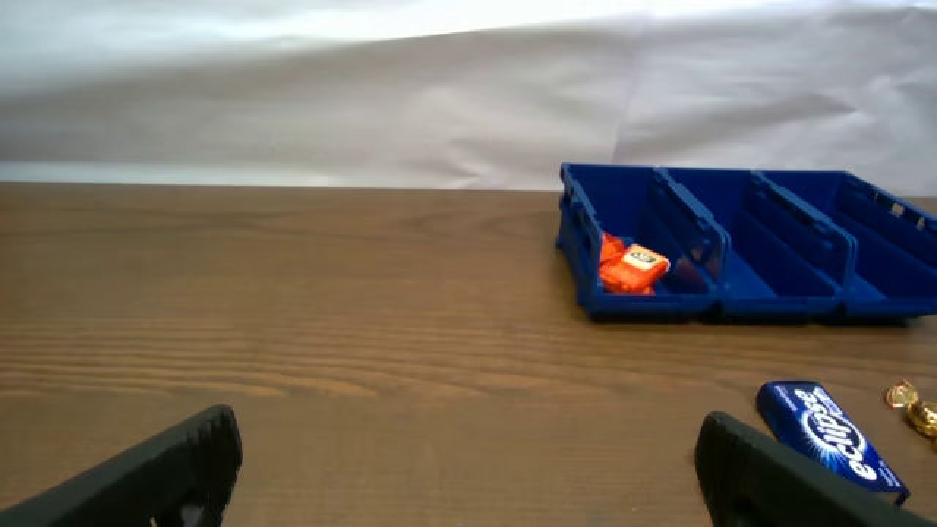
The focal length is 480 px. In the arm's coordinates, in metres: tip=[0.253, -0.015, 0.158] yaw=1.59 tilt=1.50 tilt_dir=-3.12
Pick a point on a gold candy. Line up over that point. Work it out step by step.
Gold candy: at (902, 394)
Spot straight below the gripper: below the image
Gap right in the image ≈ 0.304 m
Gap up in the image ≈ 0.190 m
Image right, in the arm's axes = (cos(yaw), sin(yaw)) = (cos(1.59), sin(1.59)) = (-0.019, 1.000)
Image up, in the arm's axes = (-sin(yaw), cos(yaw)) = (-1.000, -0.019)
Move = gap right × image right + gap up × image up = 0.304 × (-0.019, 1.000) + 0.190 × (-1.000, -0.019) = (-0.196, 0.300) m
Target = tip + move = (0.253, -0.015) + (-0.196, 0.300) = (0.057, 0.285) m
Distance to move = √((-0.196)² + 0.300²) = 0.358 m
Already lined up (within 0.02 m)? 0.358 ≥ 0.02, so no
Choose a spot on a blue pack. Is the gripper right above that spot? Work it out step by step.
Blue pack: at (811, 425)
Spot straight below the gripper: below the image
Gap right in the image ≈ 0.207 m
Gap up in the image ≈ 0.139 m
Image right, in the arm's axes = (cos(yaw), sin(yaw)) = (cos(1.59), sin(1.59)) = (-0.019, 1.000)
Image up, in the arm's axes = (-sin(yaw), cos(yaw)) = (-1.000, -0.019)
Move = gap right × image right + gap up × image up = 0.207 × (-0.019, 1.000) + 0.139 × (-1.000, -0.019) = (-0.143, 0.204) m
Target = tip + move = (0.253, -0.015) + (-0.143, 0.204) = (0.110, 0.189) m
Distance to move = √((-0.143)² + 0.204²) = 0.249 m
Lined up (within 0.02 m)? 0.249 ≥ 0.02, so no
